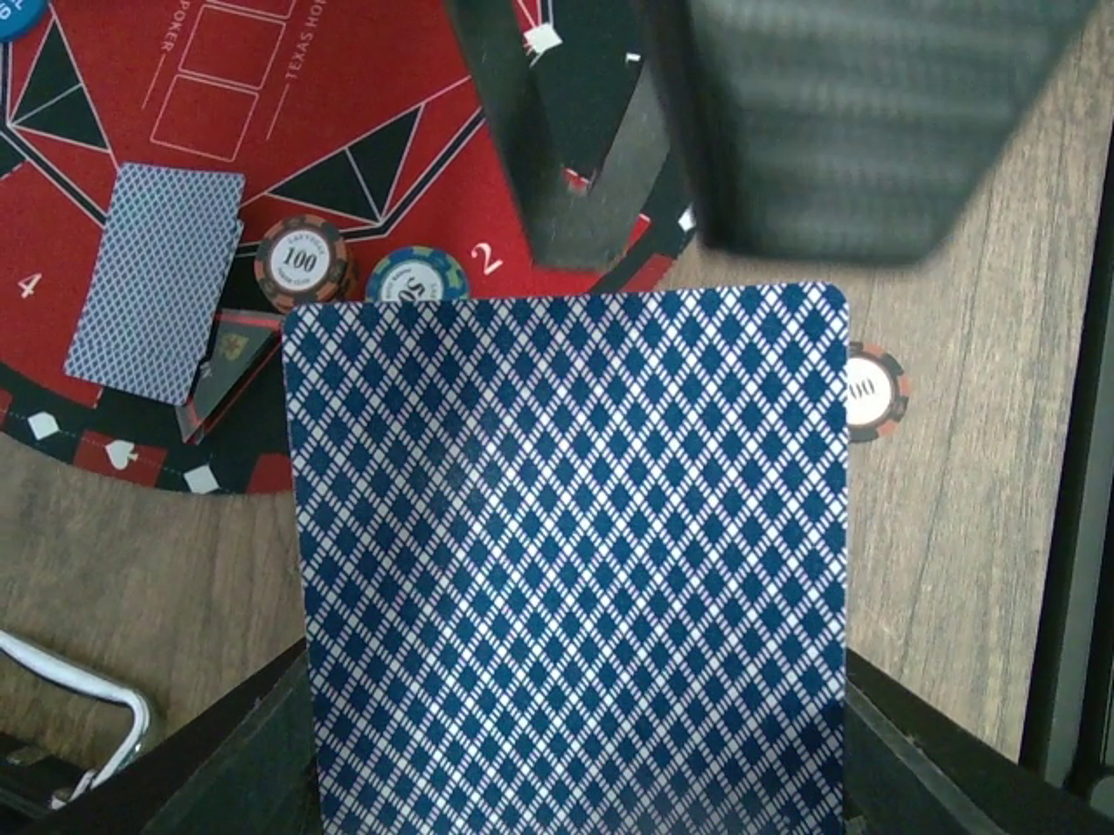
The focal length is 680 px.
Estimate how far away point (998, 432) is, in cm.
26.2
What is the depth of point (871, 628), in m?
0.258
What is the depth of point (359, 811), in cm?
7.9
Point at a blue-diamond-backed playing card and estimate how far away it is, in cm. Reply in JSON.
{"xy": [575, 503], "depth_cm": 7.4}
